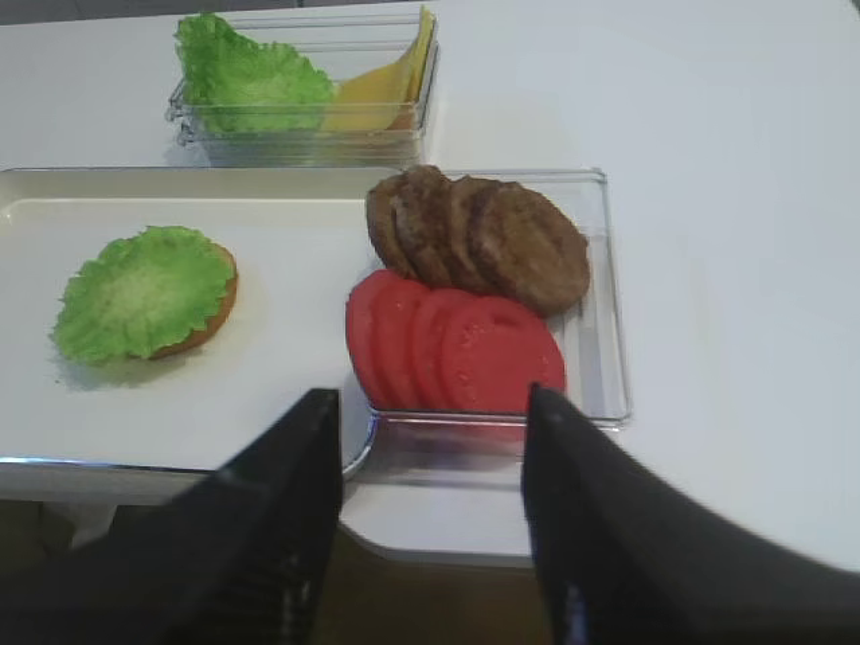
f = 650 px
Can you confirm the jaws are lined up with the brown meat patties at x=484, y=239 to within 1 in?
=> No.
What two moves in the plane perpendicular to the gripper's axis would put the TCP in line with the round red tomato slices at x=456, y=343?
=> Right: 1.4 cm; down: 8.5 cm.
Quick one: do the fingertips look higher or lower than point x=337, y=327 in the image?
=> Lower.
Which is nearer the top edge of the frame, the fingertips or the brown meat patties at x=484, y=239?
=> The brown meat patties at x=484, y=239.
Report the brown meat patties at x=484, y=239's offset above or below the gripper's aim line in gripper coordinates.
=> Down: 4.0 cm.
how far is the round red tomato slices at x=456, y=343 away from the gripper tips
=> 23.6 cm.
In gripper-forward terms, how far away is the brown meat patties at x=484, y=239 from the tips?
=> 26.7 cm.
